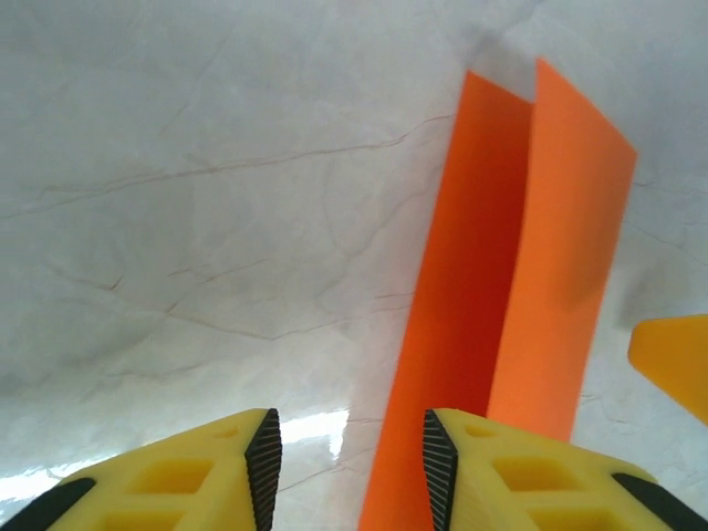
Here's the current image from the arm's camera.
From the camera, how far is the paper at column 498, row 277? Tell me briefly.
Depth: 0.165 m.
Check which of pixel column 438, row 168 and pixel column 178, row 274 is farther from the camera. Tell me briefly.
Pixel column 438, row 168 is more distant.
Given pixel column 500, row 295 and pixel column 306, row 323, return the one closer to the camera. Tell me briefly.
That's pixel column 306, row 323.
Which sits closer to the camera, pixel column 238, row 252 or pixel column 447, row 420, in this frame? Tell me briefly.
It looks like pixel column 447, row 420 is nearer.
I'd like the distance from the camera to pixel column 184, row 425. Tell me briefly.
Its depth is about 0.121 m.
